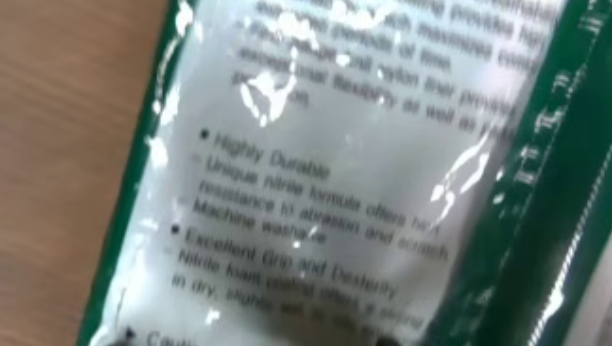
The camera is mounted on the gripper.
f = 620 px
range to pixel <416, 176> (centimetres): 10.1
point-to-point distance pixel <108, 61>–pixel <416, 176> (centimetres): 5.5
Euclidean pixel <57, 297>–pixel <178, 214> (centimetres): 3.0
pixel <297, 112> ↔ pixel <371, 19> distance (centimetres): 1.8
